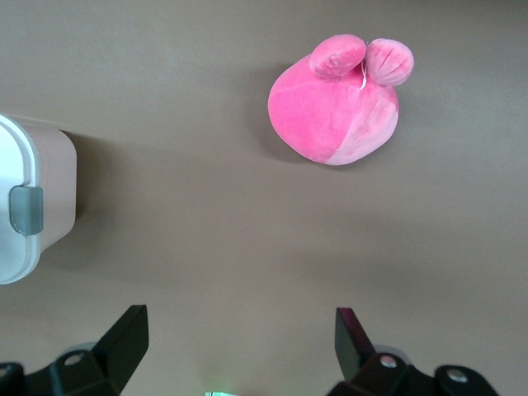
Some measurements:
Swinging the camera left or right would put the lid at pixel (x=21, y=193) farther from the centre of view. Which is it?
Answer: Right
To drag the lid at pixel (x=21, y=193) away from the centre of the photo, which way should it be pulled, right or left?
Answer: Left
